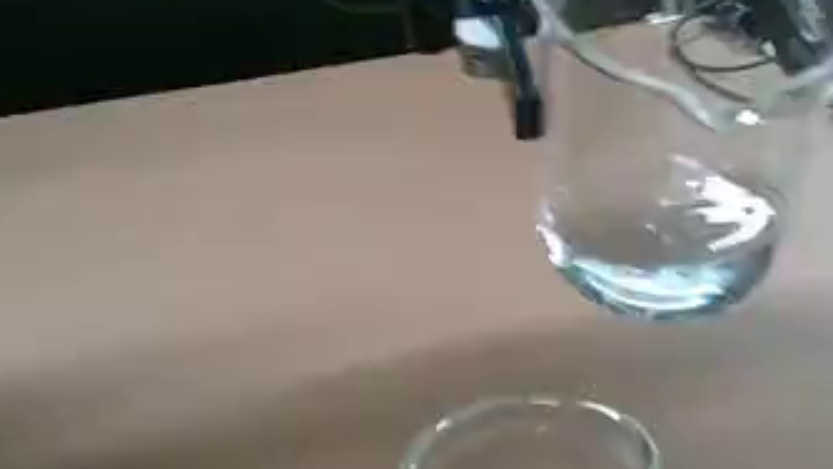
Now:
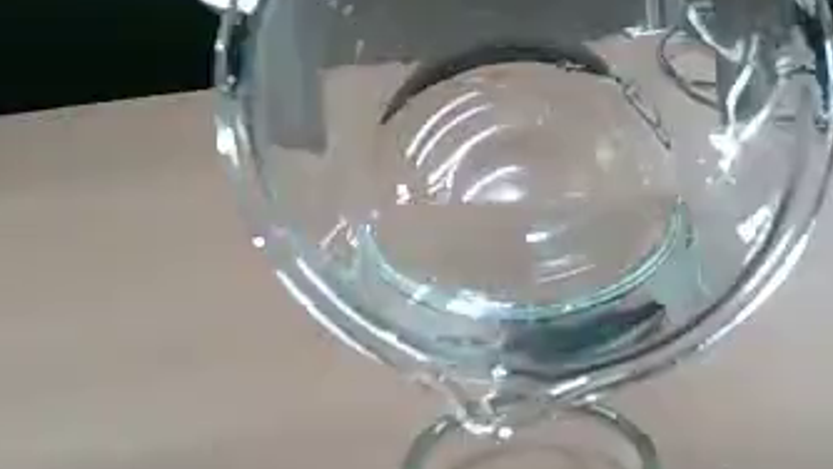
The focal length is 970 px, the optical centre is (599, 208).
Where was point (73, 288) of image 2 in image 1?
[112, 261]
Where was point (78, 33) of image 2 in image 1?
[123, 30]
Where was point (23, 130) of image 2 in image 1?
[74, 122]
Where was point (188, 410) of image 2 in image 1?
[207, 363]
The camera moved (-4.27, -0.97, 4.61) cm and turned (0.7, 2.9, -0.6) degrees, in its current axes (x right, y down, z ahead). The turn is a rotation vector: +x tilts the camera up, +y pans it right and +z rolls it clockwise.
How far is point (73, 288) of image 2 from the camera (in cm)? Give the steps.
Match in image 1: (112, 261)
Lens distortion: small
Without the rotation = (112, 261) rotated by (-0.7, -2.9, 0.6) degrees = (48, 269)
Disparity in x = 48 - 73 = -25 px
Pixels from centre = 48 - 599 = -551 px
Depth = (focal length * move right - pixels from centre * move ahead) / disparity = (970 * (-4.27) - (-551) * 4.61) / (-25) = (-4141.9 - (-2540.11)) / (-25) = -1601.79 / (-25) = 64.1 cm
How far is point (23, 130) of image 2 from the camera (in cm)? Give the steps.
Match in image 1: (74, 122)
Lens distortion: small
Without the rotation = (74, 122) rotated by (-0.7, -2.9, 0.6) degrees = (10, 126)
Disparity in x = 10 - 23 = -13 px
Pixels from centre = 10 - 599 = -589 px
Depth = (focal length * move right - pixels from centre * move ahead) / disparity = (970 * (-4.27) - (-589) * 4.61) / (-13) = (-4141.9 - (-2715.29)) / (-13) = -1426.61 / (-13) = 109.7 cm
